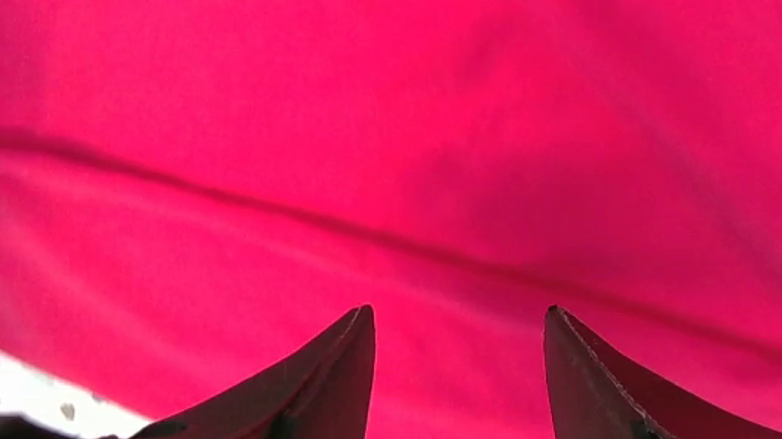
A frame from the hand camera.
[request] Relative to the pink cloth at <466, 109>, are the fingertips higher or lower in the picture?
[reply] lower
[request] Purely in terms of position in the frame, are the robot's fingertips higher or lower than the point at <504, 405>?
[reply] higher
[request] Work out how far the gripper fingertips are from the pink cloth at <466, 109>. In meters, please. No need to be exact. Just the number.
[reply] 0.06
